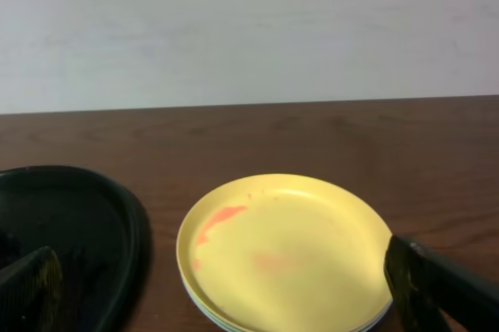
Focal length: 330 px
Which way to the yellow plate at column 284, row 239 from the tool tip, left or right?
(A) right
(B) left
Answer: (A)
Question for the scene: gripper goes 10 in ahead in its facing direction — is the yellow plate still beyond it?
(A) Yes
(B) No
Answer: (B)
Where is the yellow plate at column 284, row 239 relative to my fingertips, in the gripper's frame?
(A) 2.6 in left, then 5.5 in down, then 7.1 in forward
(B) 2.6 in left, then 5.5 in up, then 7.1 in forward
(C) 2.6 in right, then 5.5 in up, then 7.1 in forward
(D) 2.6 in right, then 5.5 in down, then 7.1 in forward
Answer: (D)
